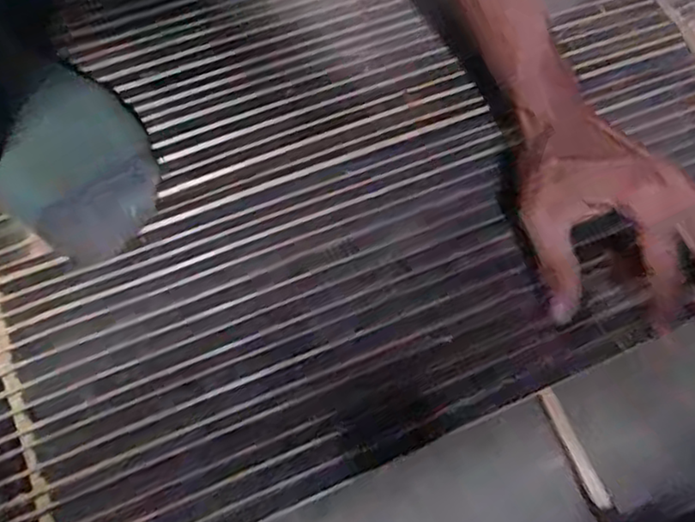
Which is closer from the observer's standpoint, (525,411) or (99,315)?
(99,315)

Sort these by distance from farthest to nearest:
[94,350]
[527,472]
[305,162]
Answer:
[527,472] > [305,162] > [94,350]

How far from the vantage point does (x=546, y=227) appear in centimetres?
39.3

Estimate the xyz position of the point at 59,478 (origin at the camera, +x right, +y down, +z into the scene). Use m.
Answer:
(-0.157, 0.118, 0.399)

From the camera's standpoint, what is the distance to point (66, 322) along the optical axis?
43.7 cm

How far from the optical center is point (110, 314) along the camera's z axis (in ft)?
1.447

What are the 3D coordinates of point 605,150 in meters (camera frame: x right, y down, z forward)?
(0.154, -0.066, 0.396)

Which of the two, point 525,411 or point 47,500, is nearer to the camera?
point 47,500

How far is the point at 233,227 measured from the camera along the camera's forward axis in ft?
1.556

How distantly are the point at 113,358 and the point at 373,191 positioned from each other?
195 mm

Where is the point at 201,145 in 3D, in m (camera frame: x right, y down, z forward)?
(-0.104, -0.084, 0.495)

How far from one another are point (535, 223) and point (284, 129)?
202 millimetres

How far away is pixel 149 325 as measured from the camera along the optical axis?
17.48 inches

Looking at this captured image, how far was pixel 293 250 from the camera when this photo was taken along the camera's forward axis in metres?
0.466

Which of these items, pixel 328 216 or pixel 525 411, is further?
pixel 525 411

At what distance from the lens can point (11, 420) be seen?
0.411m

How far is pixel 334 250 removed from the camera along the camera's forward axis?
1.517 feet

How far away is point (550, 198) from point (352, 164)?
0.147 meters

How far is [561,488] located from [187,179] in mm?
433

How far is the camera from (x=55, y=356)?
1.400ft

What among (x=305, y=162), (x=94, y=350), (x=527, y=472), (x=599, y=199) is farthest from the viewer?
(x=527, y=472)

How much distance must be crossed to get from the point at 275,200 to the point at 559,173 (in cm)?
19.4

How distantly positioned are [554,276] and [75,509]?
29.7 cm
